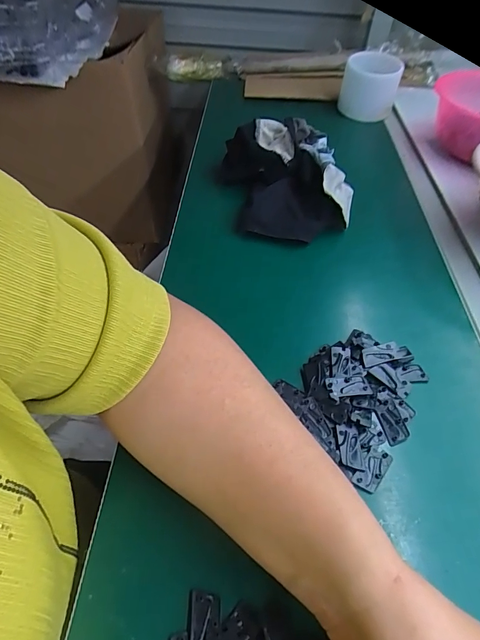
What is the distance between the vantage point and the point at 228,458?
21.6 centimetres

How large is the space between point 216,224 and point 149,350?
25.9 centimetres

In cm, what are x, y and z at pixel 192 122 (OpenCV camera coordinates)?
(-11.9, -49.0, 96.7)

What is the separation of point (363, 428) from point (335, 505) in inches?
4.61

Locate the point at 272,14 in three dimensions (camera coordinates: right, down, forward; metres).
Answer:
(0.069, -0.653, 0.832)

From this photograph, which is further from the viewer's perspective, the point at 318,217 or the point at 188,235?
the point at 188,235

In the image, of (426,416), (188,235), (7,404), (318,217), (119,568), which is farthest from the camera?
(188,235)

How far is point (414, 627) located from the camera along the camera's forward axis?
0.156 m

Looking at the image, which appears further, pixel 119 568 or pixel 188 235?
pixel 188 235

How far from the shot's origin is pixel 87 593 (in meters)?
0.227

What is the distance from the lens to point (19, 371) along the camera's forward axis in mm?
189

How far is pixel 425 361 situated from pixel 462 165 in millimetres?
303

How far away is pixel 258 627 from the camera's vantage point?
217mm

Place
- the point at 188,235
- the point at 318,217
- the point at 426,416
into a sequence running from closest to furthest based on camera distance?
the point at 426,416, the point at 318,217, the point at 188,235

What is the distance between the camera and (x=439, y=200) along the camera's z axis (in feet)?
1.602

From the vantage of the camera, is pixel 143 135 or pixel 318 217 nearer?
pixel 318 217

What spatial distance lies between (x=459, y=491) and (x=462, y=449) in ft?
0.103

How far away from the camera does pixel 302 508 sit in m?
0.187

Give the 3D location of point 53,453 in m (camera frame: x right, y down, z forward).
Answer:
(-0.108, 0.077, 0.226)

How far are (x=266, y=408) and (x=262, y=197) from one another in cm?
29.6

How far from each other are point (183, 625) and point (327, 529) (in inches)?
4.37

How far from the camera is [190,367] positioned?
0.234 metres

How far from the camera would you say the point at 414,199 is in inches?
19.75
